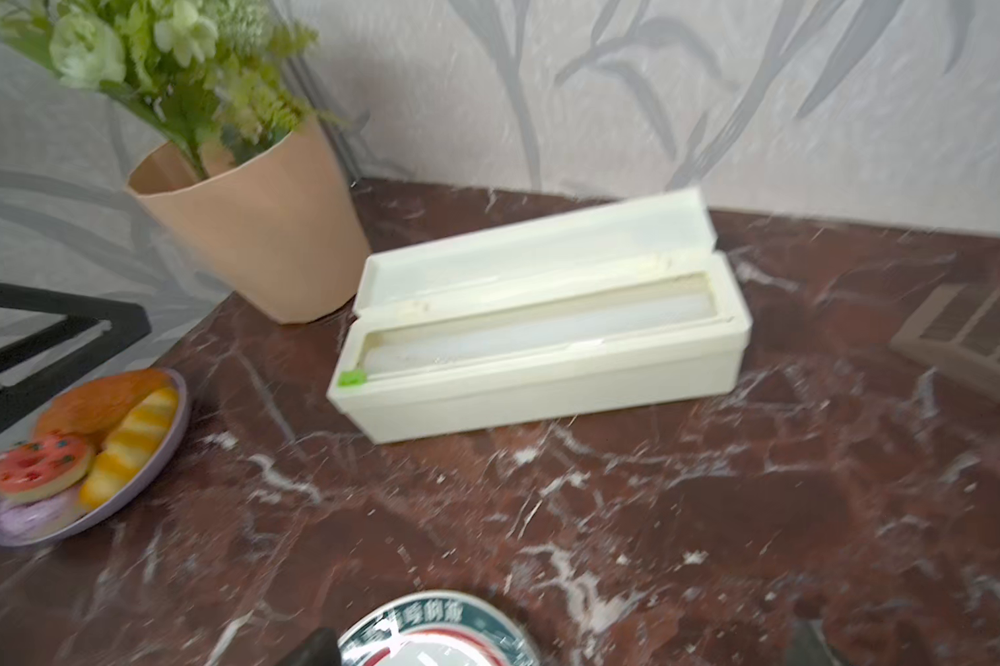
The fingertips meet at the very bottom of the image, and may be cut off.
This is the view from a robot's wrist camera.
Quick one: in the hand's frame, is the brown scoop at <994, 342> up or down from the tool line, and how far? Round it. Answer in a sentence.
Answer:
For the arm to point straight at the brown scoop at <994, 342>, its up/down shift in the gripper's frame is 3 cm down.
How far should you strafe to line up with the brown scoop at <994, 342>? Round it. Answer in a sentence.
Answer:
Seen from the wrist camera, the brown scoop at <994, 342> is offset from the fingertips by 33 cm right.
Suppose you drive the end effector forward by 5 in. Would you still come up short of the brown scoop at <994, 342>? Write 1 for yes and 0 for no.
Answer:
1
